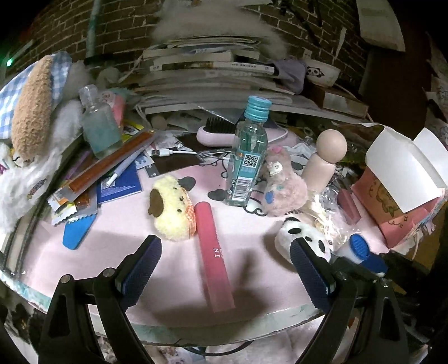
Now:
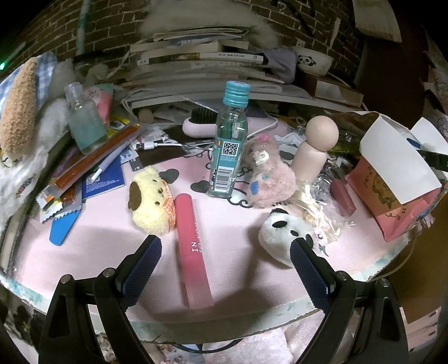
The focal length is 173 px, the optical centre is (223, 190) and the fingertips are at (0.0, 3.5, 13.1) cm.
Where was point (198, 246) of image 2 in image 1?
[220, 252]
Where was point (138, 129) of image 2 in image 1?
[152, 135]
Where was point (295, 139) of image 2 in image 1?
[304, 149]
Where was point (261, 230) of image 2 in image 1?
[277, 236]
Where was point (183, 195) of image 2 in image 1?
[203, 203]
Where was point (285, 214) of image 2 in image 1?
[298, 222]
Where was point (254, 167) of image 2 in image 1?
[268, 177]
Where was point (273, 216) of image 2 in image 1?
[288, 223]
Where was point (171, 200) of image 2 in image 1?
[192, 208]
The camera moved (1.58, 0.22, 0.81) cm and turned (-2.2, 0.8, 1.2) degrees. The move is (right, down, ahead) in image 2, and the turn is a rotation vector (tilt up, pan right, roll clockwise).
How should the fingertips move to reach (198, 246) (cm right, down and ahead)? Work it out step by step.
Match in image 1: (220, 252)
Lens distortion: small
Corrected for the turn = (220, 252) rotated by (2.2, -0.8, -1.2) degrees = (219, 245)
Disparity in x = 219 − 198 = 21 px
Pixels from centre = 219 − 223 = -4 px
Depth = (focal length × move right − pixels from centre × move ahead) ÷ disparity = (173 × 1.58 − (-4) × 0.81) ÷ 21 = (273.34 − (-3.24)) ÷ 21 = 276.58 ÷ 21 = 13.2 cm
Right of the camera ≈ -2.0 cm
Down from the camera ≈ 4.4 cm
Offset = (right, down, depth) − fingertips = (-2.0, 4.4, 13.2) − (0.0, 3.5, 13.1) = (-2.0, 0.9, 0.1) cm
Would closing now pinch that exact spot? yes
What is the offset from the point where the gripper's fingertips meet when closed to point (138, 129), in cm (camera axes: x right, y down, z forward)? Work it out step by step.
Match in image 1: (152, 135)
Lens distortion: too large to triangulate
Estimated depth ≈ 23.7 cm
Right of the camera ≈ -13.5 cm
Down from the camera ≈ -9.7 cm
Offset = (right, down, depth) − fingertips = (-13.5, -9.7, 23.7) − (0.0, 3.5, 13.1) = (-13.5, -13.2, 10.6) cm
Would closing now pinch that exact spot? no
